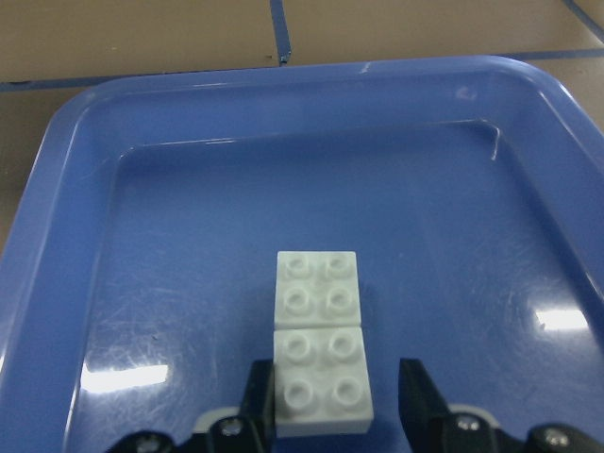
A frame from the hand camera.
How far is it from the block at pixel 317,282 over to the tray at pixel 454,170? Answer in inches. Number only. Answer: 4.4
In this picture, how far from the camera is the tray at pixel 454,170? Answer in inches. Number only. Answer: 9.3
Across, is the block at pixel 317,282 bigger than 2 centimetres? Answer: yes
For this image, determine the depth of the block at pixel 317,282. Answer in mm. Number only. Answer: 169
